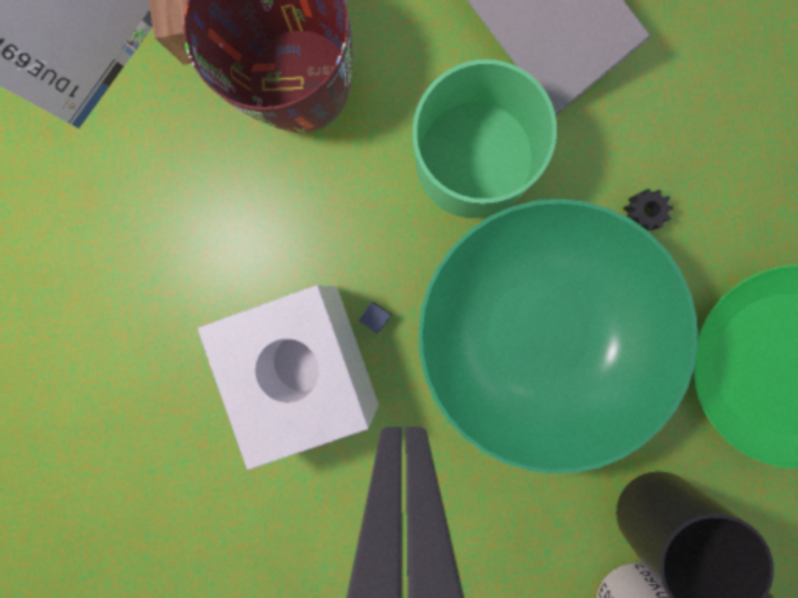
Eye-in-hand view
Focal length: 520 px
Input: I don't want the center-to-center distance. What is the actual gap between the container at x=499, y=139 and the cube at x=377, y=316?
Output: 9 centimeters
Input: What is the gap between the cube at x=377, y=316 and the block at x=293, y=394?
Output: 1 centimeter
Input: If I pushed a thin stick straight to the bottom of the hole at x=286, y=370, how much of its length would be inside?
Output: 4 centimeters
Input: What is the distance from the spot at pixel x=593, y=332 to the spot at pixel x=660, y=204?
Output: 11 centimeters
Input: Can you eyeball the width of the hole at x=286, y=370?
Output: 4 centimeters
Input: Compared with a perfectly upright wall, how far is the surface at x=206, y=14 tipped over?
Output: 5 deg
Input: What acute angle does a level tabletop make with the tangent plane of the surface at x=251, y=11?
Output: 81 deg
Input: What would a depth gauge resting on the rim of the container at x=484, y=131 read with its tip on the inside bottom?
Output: 7 centimeters
